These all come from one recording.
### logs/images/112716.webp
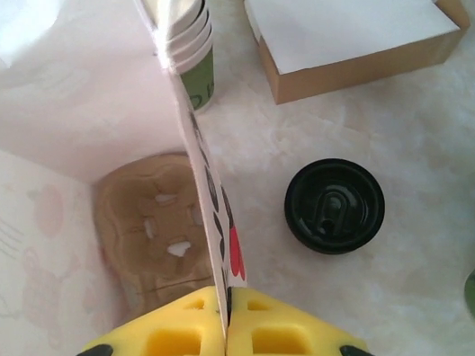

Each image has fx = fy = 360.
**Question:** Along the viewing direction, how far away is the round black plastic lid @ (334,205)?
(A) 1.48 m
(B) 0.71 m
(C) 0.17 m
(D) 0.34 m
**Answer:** D

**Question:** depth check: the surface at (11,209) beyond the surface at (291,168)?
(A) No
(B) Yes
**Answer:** A

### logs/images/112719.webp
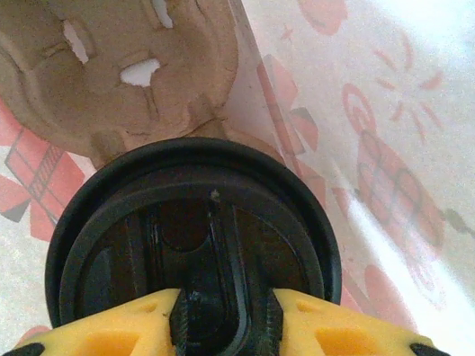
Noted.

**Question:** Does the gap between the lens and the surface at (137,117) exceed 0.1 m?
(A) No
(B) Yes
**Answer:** B

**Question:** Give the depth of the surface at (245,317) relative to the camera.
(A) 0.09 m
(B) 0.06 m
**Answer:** A

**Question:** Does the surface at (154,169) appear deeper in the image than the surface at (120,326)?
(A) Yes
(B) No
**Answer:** A

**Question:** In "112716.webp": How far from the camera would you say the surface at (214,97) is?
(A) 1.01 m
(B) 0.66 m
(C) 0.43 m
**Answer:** C

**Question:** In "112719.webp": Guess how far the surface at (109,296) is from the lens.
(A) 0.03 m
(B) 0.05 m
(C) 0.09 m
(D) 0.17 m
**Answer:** C

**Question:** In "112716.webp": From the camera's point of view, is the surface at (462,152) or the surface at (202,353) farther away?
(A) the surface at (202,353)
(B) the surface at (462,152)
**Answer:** B

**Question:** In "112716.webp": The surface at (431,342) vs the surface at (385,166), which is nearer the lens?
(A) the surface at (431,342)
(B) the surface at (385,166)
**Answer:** A

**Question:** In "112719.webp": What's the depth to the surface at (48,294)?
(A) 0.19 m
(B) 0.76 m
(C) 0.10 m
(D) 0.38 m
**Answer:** C

